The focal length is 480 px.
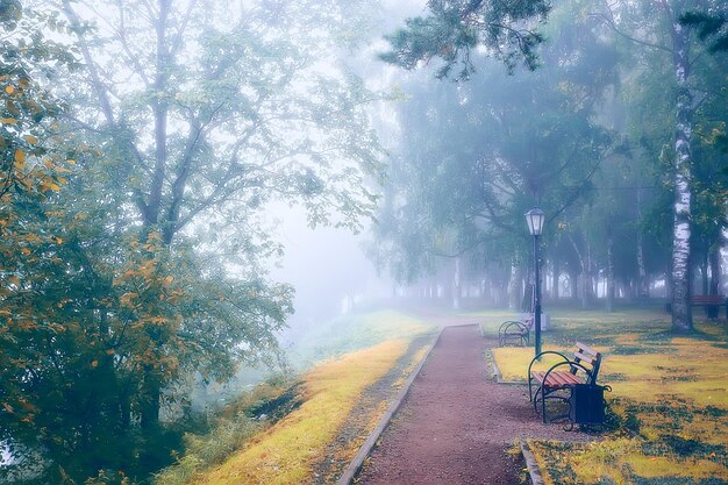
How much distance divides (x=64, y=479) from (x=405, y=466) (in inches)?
217

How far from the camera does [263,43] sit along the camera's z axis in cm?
1298

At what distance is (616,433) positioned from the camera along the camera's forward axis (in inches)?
287

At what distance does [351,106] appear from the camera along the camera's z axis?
14.9 metres

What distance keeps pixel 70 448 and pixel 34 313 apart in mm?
2925

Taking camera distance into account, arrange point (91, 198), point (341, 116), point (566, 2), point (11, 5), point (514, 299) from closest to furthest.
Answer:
point (11, 5) < point (91, 198) < point (341, 116) < point (566, 2) < point (514, 299)

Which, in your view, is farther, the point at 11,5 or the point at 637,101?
the point at 637,101

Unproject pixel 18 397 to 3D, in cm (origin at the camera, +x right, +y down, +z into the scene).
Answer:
(-516, 231, 709)

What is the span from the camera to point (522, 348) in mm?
16500

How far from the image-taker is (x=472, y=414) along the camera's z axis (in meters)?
8.73

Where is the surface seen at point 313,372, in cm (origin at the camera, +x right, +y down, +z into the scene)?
(-158, 407, 1486)

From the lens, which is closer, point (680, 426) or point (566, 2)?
point (680, 426)

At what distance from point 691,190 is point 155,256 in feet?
62.2

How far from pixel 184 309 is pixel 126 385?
6.86ft

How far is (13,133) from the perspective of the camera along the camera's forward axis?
7215mm

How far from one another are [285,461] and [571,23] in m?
24.6

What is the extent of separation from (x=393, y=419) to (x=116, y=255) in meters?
7.18

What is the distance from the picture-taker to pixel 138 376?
30.6ft

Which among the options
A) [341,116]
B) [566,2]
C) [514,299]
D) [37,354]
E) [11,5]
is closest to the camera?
[11,5]

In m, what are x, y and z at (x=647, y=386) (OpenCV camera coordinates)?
(5.97, 3.04, 10.03)

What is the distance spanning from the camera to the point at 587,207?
3052cm

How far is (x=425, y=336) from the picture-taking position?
75.0 ft

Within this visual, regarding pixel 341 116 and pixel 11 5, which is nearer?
pixel 11 5
